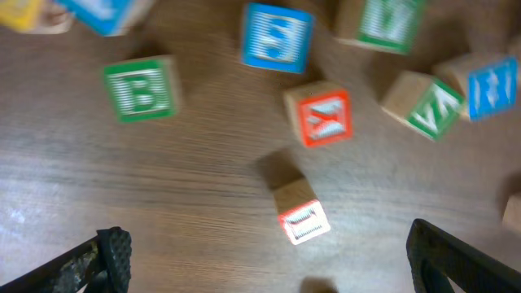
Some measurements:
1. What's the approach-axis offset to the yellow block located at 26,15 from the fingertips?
60 mm
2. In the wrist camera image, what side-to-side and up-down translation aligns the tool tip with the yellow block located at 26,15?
104 mm to the left, then 74 mm up
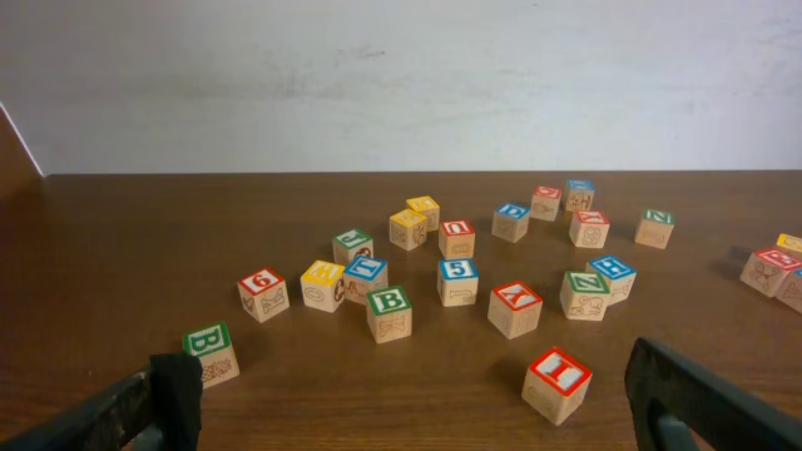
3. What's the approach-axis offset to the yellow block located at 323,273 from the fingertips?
231 mm
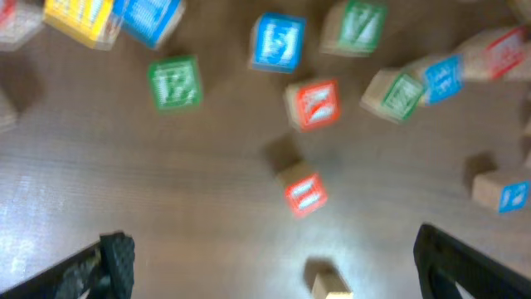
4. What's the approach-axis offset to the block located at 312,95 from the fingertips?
126 mm
